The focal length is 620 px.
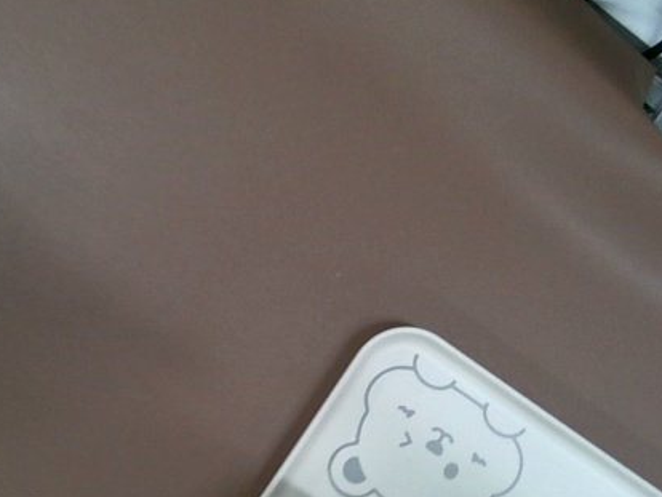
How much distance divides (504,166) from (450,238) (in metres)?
0.05

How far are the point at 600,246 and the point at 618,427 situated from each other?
0.11 m

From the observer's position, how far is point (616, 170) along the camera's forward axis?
39.4cm

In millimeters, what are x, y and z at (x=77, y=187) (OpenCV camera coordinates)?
(-143, -34, 340)

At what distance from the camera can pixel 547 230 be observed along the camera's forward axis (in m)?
0.38

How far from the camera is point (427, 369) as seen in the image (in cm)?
35.6

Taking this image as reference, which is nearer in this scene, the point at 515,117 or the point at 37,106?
the point at 37,106

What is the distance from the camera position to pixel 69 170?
340 millimetres

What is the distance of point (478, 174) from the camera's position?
37.9 cm

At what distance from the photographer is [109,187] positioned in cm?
34.3

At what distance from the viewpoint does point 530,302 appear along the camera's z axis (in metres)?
0.38

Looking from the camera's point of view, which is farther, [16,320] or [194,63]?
[194,63]

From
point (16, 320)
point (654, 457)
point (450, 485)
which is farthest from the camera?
point (654, 457)

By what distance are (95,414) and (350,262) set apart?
0.17m

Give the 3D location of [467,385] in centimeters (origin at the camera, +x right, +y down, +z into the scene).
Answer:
(7.8, 7.9, 36.0)

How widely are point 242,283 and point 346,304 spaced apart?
0.06 meters

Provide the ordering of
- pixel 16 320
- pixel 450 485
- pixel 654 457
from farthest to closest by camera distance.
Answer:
1. pixel 654 457
2. pixel 450 485
3. pixel 16 320

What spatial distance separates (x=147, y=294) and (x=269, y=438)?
106 millimetres

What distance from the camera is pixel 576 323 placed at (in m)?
0.38

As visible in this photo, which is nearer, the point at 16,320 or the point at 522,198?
the point at 16,320

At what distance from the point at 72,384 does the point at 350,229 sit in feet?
0.59

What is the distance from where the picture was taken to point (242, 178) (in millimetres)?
356

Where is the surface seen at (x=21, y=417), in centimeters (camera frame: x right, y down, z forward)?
(-17.1, 9.3, 31.9)
